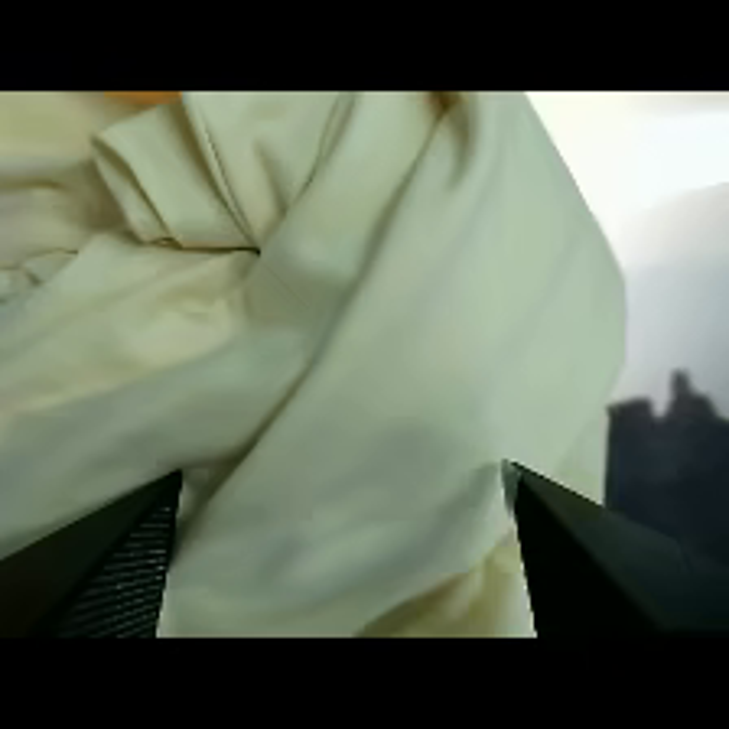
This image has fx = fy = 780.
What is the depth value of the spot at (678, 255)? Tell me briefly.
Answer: The camera sees the spot at (678, 255) at a depth of 230 mm.
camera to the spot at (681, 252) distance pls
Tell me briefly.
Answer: In camera coordinates, the spot at (681, 252) has a depth of 230 mm.
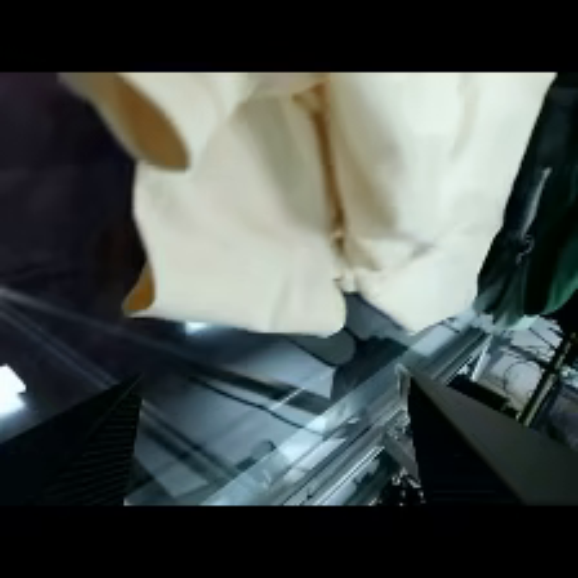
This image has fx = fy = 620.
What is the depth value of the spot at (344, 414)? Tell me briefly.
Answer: The camera sees the spot at (344, 414) at a depth of 557 mm.
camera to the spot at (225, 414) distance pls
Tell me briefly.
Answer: In camera coordinates, the spot at (225, 414) has a depth of 390 mm.
